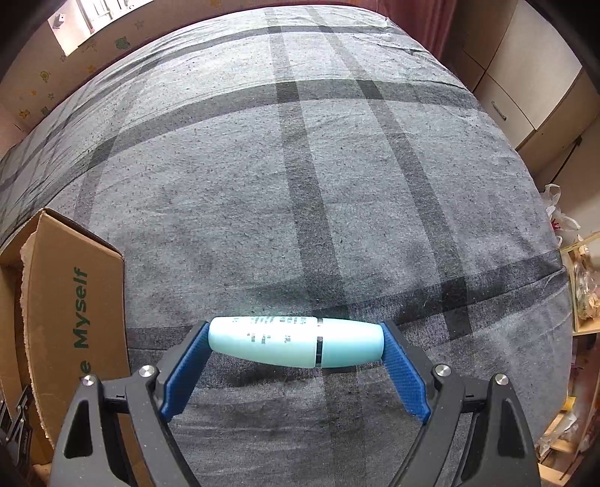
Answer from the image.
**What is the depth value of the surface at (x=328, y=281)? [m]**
~0.179 m

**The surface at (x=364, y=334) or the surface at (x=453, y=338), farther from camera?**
the surface at (x=453, y=338)

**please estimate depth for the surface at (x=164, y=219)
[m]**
~0.203 m

